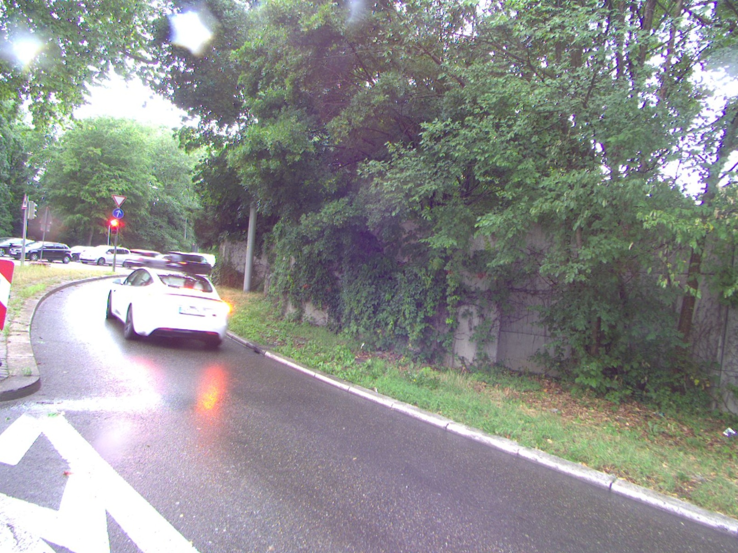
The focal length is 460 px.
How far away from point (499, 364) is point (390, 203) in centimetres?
403

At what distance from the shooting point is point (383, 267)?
991 cm

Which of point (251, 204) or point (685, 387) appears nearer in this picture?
point (685, 387)

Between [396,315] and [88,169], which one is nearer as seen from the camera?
[396,315]

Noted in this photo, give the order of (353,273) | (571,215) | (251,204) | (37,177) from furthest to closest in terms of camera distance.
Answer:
(37,177) > (251,204) > (353,273) > (571,215)

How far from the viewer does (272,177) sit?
10252 mm

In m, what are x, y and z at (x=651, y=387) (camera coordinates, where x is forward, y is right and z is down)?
(7.43, 4.67, 1.77)

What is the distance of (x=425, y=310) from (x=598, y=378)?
3.31m

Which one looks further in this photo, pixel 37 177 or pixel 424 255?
pixel 37 177

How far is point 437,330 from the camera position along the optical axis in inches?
373

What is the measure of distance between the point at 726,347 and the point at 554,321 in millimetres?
2618

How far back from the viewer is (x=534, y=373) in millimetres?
9795

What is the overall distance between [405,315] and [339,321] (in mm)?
4049

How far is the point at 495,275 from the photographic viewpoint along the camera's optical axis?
8118 mm

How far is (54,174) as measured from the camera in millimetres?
53599

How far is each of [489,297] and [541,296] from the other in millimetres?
1525

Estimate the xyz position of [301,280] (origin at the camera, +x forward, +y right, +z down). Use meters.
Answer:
(13.79, -2.03, 0.12)

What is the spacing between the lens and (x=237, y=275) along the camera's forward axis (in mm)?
24926

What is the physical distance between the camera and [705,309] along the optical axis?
7.73 metres

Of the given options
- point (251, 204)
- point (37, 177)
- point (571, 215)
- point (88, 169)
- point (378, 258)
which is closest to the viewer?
point (571, 215)

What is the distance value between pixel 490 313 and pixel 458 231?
237 centimetres

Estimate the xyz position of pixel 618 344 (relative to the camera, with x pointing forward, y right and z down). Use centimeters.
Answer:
(782, 432, 113)

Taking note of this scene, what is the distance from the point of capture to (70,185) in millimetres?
54605
